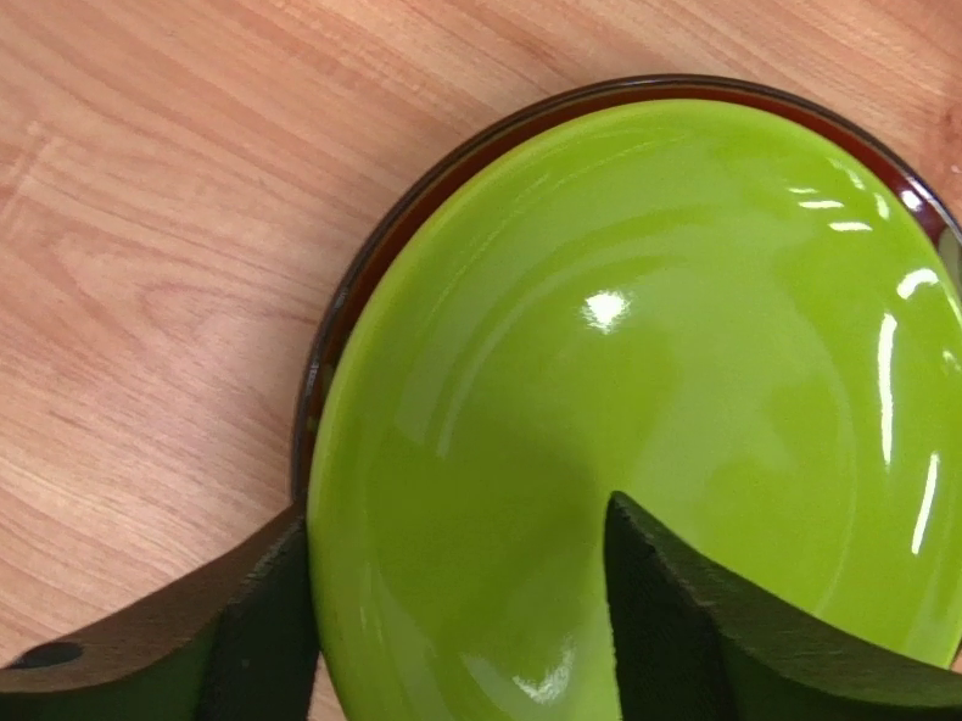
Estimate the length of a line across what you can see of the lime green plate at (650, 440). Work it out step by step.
Actual size ≈ 13.5 cm
Opposite edges: (322, 635), (951, 284)
Size in pixels = sqrt((951 - 322)^2 + (635 - 284)^2) = 720 px
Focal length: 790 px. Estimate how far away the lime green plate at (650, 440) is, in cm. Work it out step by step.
Distance from the camera = focal length * actual size / size in pixels = 790 * 13.5 / 720 = 14.8 cm
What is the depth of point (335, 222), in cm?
16.7
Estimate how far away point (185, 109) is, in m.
0.160
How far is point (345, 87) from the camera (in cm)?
16.5
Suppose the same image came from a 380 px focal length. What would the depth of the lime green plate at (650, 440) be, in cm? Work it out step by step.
Distance from the camera = focal length * actual size / size in pixels = 380 * 13.5 / 720 = 7.1 cm
